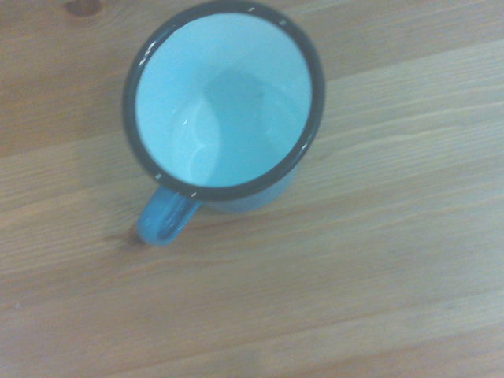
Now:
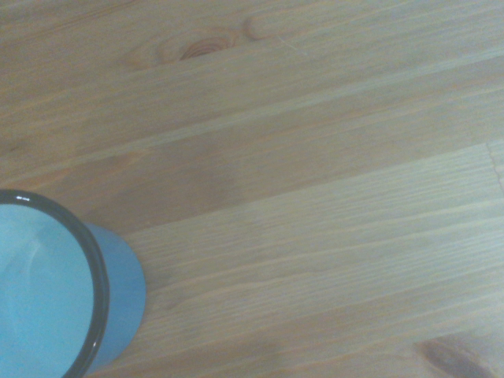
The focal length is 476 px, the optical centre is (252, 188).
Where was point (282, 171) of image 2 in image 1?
[430, 34]
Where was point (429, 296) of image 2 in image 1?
out of view
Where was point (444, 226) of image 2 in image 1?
out of view
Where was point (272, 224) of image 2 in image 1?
[420, 82]
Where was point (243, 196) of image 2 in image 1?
[392, 57]
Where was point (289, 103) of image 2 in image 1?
out of view
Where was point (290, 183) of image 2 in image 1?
[438, 45]
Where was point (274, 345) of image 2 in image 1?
[423, 191]
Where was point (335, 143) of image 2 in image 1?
[480, 9]
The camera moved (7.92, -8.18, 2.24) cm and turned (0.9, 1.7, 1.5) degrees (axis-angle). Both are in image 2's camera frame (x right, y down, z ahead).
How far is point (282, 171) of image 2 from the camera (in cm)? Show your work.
Same point in image 1: (430, 34)
Lens distortion: small
Without the rotation = (430, 34) rotated by (-0.9, -1.7, -1.5) degrees = (409, 39)
Shift in y = 39 - 171 = -132 px
Pixels from centre = 39 - 188 = -149 px
Depth = (focal length · move down - pixels from centre · move ahead) / shift = (476 · (-8.18) - (-149) · 2.24) / (-132) = (-3893.68 - (-333.76)) / (-132) = -3559.92 / (-132) = 27.0 cm
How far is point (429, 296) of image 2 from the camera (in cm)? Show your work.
Same point in image 1: out of view, so can't triangulate
Depth by eye ≈ 26.0 cm
